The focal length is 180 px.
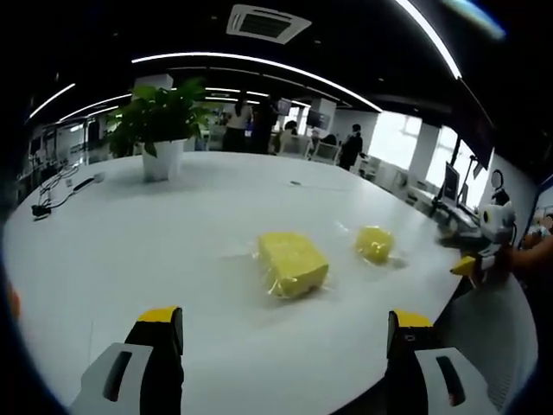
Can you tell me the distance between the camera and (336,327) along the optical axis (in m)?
0.19

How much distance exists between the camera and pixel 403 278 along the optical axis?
0.964 feet

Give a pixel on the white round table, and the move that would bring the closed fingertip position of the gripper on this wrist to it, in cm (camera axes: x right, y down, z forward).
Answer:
[130,251], offset (-24.4, -1.0, 8.5)

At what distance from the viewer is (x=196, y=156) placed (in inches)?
31.47

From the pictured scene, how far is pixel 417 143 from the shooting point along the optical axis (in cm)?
371.5

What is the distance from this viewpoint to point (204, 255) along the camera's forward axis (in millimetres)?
252

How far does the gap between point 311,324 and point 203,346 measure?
0.12 metres

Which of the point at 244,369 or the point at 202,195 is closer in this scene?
the point at 244,369

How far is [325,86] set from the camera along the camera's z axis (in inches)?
168.65

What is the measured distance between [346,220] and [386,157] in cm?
550.8

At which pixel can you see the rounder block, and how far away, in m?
[374,244], 0.313 m

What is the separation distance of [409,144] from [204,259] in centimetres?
568.4

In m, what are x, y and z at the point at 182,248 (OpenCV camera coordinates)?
(-0.161, 0.035, 0.251)

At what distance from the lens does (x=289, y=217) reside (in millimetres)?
414

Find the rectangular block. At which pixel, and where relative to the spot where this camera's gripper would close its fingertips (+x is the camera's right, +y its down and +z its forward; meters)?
(292, 264), offset (0.010, -0.004, 0.093)

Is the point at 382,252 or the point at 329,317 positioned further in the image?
the point at 382,252

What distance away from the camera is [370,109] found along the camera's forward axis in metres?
4.70

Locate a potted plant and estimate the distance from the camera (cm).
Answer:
(160, 130), 37.1 cm

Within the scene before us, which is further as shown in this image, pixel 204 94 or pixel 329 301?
pixel 204 94

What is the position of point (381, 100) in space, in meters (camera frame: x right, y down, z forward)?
(2.690, -3.525, 3.728)

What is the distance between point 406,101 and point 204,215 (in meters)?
5.21
